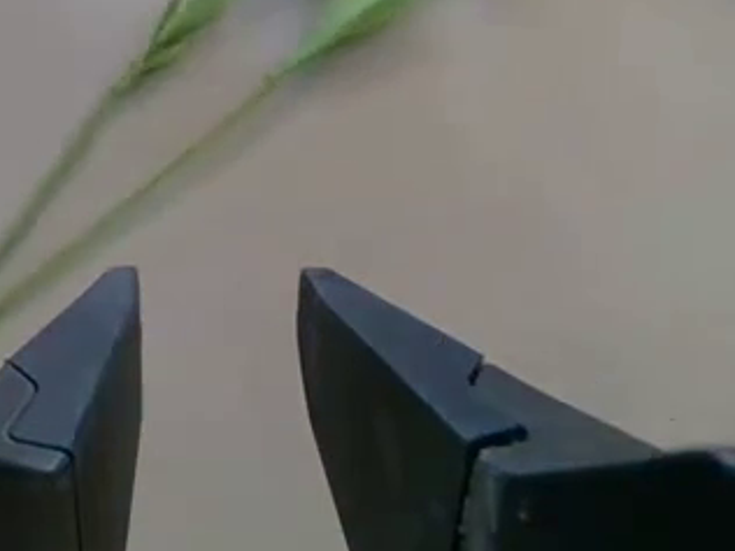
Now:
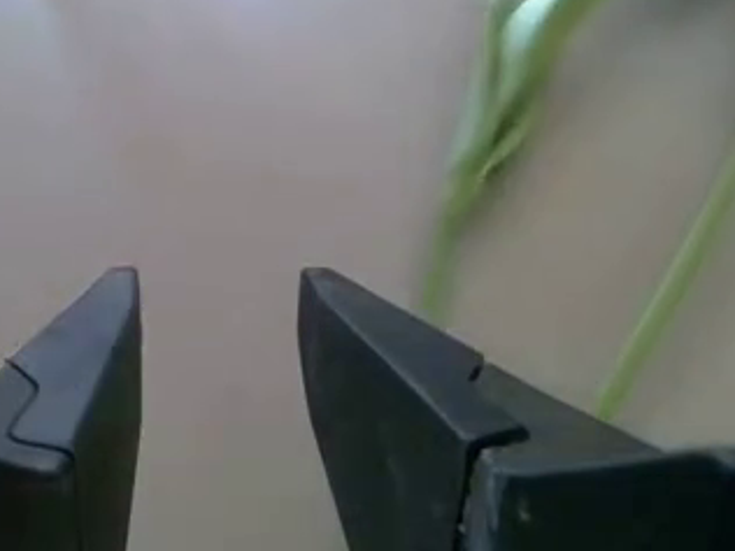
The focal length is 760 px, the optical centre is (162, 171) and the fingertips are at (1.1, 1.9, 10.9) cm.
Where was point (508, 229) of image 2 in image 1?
[138, 111]
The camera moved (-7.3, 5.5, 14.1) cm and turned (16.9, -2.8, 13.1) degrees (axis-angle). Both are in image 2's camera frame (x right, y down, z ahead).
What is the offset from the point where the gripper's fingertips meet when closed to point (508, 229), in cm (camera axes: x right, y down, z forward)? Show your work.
Same point in image 1: (138, 111)
Lens distortion: small
With the camera's turn undone = (138, 111) rotated by (-16.9, 2.8, -13.1) degrees = (188, 339)
Disparity in x = 188 - 508 = -320 px
Pixels from centre = 188 - 162 = 26 px
Depth = (focal length * move right - pixels from centre * move ahead) / disparity = (760 * (-7.3) - 26 * 14.1) / (-320) = (-5548 - 366.6) / (-320) = -5914.6 / (-320) = 18.5 cm
Right of the camera = (x - centre x) * depth / focal length = (508 - 162) * 18.5 / 760 = 8.4 cm
Down from the camera = (y - centre y) * depth / focal length = (229 - 171) * 18.5 / 760 = 1.4 cm
From the fingertips = (right, down, depth) - fingertips = (8.4, 1.4, 18.5) - (1.1, 1.9, 10.9) = (7.3, -0.5, 7.6) cm
Between the fingers? no
